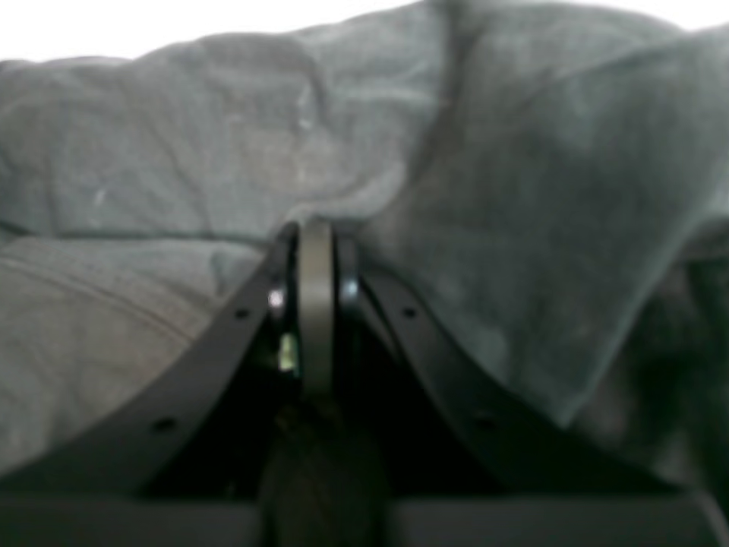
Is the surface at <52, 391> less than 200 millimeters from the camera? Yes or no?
Yes

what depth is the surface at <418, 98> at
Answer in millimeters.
126

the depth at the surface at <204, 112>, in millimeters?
129

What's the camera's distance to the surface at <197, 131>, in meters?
0.129

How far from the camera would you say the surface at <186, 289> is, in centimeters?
11.9

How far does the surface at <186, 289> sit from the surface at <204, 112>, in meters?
0.057

